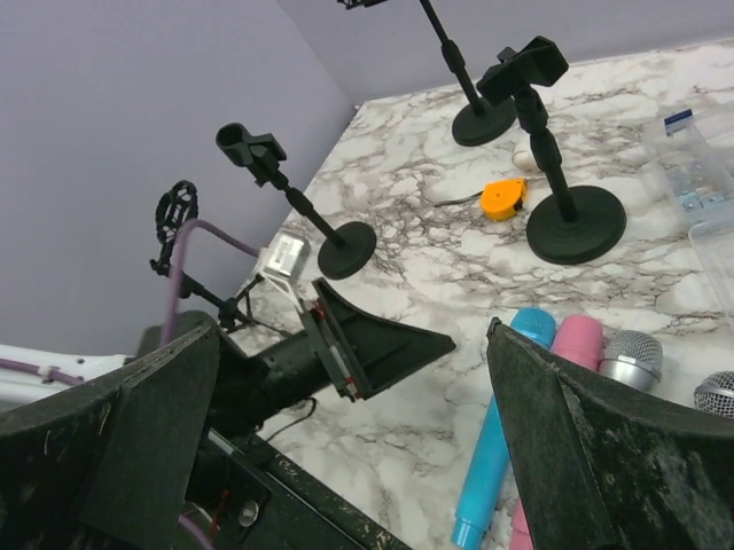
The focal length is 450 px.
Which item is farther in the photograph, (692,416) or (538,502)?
(538,502)

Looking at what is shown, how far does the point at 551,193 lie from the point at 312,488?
18.75 inches

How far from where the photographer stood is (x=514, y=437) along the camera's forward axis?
0.123 meters

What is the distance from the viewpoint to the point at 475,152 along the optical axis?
71.1cm

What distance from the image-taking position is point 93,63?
69.0cm

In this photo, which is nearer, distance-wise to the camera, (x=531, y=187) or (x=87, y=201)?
(x=531, y=187)

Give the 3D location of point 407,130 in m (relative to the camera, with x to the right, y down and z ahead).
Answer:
(0.072, -0.280, 0.855)

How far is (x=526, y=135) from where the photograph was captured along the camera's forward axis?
26.31 inches

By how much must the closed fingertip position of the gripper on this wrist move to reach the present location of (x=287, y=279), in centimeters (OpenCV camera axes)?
(-6.6, -1.8, 24.2)

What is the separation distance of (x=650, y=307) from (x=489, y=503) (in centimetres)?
24.4

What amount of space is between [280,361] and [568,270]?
1.103ft

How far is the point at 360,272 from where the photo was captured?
2.303ft

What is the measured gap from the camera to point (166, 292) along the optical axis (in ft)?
2.674

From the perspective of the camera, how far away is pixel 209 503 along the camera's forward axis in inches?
23.18

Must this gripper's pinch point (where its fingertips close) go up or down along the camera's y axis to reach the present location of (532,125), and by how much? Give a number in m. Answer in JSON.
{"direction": "up", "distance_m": 0.162}

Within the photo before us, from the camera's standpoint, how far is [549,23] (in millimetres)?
676

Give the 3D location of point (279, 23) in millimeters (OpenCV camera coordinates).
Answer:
(-184, -515, 904)

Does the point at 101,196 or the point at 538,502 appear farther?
the point at 101,196

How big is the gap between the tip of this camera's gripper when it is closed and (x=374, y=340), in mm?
206

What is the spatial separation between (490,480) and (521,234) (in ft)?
0.998

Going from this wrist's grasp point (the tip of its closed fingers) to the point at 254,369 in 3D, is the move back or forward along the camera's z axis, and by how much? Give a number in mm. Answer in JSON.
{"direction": "forward", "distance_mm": 221}

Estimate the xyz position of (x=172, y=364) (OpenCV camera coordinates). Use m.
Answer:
(-0.050, 0.022, 0.115)

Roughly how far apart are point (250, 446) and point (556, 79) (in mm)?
575

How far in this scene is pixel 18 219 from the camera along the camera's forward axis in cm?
65.0

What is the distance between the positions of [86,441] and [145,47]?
2.755 feet

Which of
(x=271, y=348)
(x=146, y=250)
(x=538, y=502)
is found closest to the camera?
(x=538, y=502)

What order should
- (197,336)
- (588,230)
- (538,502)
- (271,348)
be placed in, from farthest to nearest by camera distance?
(588,230) > (271,348) > (197,336) > (538,502)
